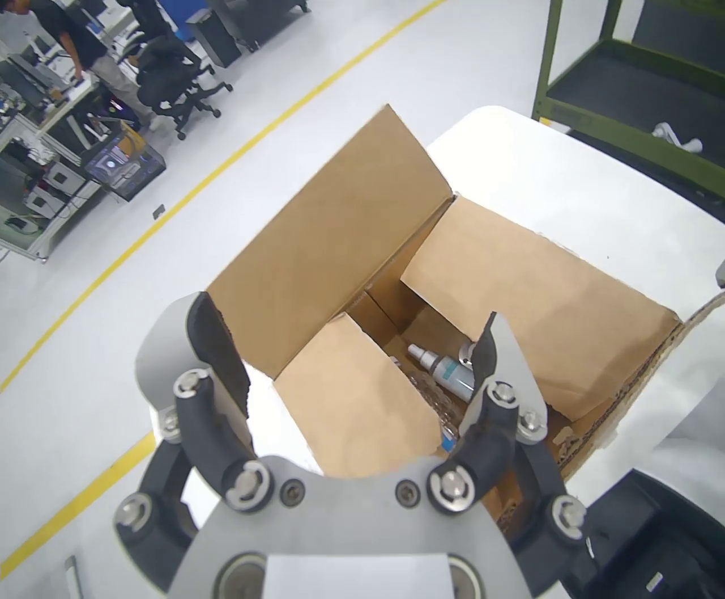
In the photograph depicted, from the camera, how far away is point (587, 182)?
1.392ft

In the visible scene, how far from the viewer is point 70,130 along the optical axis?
6.279 feet

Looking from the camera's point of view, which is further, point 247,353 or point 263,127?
point 263,127

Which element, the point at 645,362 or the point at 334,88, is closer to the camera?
the point at 645,362

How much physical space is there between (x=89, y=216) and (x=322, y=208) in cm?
330.6

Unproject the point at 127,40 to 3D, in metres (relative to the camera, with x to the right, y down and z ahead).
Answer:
(-2.065, -2.399, 2.187)

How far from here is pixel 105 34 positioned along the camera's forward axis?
273.8 cm

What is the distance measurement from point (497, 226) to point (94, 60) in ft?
11.731

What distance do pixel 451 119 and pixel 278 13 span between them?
2505mm

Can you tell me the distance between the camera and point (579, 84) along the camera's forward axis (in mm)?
691

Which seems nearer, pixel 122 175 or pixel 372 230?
pixel 372 230

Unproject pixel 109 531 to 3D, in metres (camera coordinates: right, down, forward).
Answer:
(-1.146, 1.084, 1.138)

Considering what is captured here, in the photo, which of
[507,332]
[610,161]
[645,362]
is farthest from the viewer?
[610,161]

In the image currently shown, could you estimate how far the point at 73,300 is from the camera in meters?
1.940

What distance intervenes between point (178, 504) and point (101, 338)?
87.81 inches

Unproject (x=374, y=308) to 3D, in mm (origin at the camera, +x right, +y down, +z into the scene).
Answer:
(28, 8, 338)

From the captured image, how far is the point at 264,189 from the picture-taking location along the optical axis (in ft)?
5.462

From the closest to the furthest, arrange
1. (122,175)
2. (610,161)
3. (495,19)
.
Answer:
(610,161)
(495,19)
(122,175)

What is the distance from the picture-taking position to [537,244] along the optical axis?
0.259 meters

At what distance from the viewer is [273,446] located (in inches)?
17.43

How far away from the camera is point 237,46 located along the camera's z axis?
266.6cm

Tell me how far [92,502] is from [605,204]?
7.341ft

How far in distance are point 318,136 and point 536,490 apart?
198.3 centimetres
